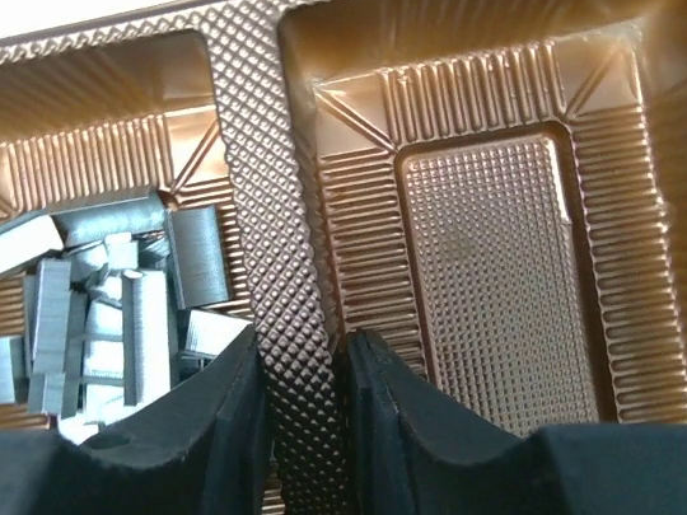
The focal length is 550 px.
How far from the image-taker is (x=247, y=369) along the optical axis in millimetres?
108

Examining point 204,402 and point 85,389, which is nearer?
point 204,402

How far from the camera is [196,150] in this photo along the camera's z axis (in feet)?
0.55

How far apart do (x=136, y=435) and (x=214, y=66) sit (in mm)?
89

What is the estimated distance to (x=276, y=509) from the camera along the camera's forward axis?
146 mm

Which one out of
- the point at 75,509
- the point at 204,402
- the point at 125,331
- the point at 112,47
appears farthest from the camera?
the point at 125,331

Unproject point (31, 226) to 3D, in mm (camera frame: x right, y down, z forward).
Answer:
(-95, -9, 163)

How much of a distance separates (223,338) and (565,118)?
120mm

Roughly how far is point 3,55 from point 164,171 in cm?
5.1

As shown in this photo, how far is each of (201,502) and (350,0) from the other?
11.5 cm

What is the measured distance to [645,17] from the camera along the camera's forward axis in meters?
0.16

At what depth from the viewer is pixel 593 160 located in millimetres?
166

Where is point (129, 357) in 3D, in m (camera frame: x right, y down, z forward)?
(-0.062, 0.029, 0.157)

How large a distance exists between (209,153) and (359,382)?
0.09 metres

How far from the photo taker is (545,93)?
167 millimetres

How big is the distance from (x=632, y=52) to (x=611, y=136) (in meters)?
0.03

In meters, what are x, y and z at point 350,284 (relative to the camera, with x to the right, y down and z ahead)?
(0.002, 0.008, 0.166)

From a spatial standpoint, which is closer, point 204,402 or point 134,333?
point 204,402

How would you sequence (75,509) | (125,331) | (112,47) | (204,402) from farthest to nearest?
(125,331) → (112,47) → (204,402) → (75,509)

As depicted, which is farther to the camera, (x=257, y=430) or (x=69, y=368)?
(x=69, y=368)

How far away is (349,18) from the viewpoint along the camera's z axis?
138 millimetres

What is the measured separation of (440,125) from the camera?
167 mm

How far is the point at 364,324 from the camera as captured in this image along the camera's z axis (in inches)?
6.47
